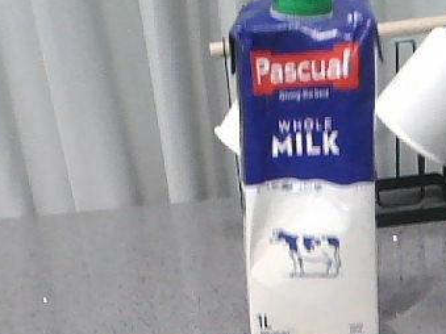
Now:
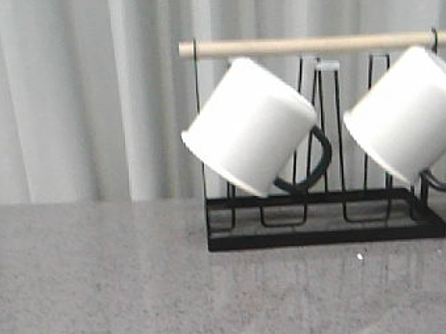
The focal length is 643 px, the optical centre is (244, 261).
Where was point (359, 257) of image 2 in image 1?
[394, 238]
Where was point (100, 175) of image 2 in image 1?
[140, 180]
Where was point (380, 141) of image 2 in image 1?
[409, 120]
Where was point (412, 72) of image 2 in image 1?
[437, 52]
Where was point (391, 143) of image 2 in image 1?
[420, 122]
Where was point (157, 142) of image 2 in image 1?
[192, 145]
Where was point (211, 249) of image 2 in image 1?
hidden
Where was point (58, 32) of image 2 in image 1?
[94, 45]
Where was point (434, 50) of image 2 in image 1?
out of view
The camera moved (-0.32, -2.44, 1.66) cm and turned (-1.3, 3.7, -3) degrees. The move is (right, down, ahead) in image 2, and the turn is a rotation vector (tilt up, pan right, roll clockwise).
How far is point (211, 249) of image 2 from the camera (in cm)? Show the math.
Match in image 1: hidden, so can't triangulate
Estimated depth ≈ 60.6 cm
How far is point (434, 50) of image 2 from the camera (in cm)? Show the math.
Match in image 1: out of view, so can't triangulate
Estimated depth ≈ 60.3 cm
